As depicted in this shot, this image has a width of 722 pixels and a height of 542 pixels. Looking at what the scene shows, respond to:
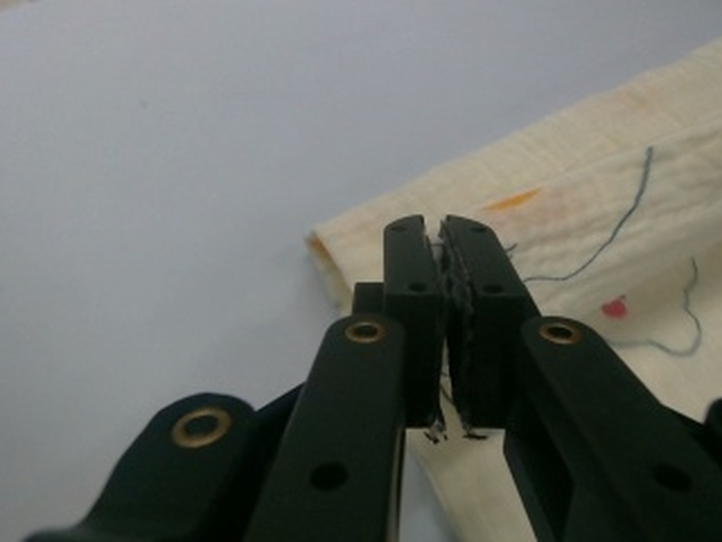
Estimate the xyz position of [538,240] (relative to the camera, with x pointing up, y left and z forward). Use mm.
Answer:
(10, -59, 158)

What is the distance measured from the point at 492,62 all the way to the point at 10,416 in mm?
249

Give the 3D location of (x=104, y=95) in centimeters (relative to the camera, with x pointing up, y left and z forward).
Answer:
(8.5, 12.3, 24.7)

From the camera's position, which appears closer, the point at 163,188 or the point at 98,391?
the point at 98,391

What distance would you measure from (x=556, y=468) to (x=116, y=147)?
22.6cm

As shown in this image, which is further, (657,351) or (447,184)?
(447,184)

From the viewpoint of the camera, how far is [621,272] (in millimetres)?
160

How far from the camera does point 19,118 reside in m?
0.241

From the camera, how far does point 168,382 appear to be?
0.164 m

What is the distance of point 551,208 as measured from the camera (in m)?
0.165

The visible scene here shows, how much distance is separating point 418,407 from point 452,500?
67 millimetres

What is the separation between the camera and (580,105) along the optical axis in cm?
21.1

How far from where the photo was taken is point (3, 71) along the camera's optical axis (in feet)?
0.858

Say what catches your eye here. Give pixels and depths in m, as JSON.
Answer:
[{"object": "cloth", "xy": [716, 226], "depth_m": 0.167}]

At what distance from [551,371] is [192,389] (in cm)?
12.7

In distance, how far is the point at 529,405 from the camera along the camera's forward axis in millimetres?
73

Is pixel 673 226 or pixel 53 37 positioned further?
pixel 53 37

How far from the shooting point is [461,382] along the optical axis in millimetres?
88
